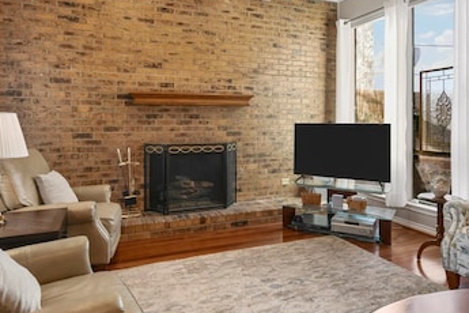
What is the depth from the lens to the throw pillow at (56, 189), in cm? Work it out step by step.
Edges: (34, 177), (78, 202)
Real size across the line of sight ≈ 42.9 cm
Size in pixels = √((78 - 34)² + (202 - 177)²) = 51 px
Focal length ≈ 380 px
Depth = focal length · real size / size in pixels = 380 · 42.9 / 51 = 319.6 cm
